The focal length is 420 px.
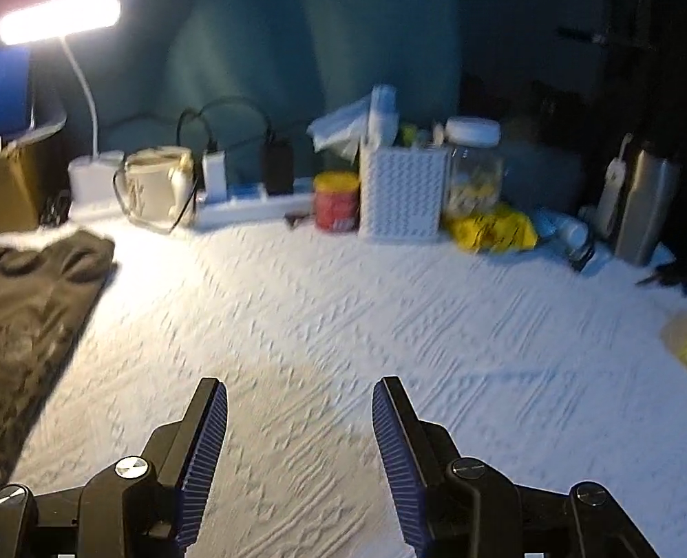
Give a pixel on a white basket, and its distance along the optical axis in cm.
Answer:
(401, 192), 47.3 cm

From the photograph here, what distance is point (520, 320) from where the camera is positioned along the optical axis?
38.1cm

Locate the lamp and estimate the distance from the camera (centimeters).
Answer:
[60, 20], 33.7 centimeters

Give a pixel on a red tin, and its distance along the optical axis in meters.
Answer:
(336, 202), 0.501 meters

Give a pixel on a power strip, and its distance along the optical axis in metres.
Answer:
(250, 206), 0.530 metres

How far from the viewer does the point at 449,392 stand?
0.309 m

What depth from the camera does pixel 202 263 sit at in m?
0.454

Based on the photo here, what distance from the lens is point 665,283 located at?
0.425 meters

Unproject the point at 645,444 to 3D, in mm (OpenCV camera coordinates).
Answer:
(237, 126, 249)

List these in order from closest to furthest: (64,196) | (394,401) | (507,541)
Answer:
(507,541) < (394,401) < (64,196)

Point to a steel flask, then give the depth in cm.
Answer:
(646, 206), 42.7 cm

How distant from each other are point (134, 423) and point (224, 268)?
213 mm

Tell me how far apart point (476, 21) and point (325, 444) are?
579 mm

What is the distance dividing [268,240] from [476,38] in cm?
42.3

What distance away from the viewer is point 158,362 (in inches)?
12.64

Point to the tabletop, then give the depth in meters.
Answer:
[374,309], 0.396 meters

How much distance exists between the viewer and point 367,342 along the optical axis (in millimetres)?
356

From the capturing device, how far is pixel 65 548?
0.185 feet

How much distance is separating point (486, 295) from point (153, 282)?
0.345 metres

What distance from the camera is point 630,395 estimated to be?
292 millimetres

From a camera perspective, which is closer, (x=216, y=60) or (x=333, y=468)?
(x=333, y=468)

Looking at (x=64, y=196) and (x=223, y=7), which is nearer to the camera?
(x=223, y=7)

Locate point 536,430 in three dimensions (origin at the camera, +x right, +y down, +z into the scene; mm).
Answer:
(143, 109, 274)
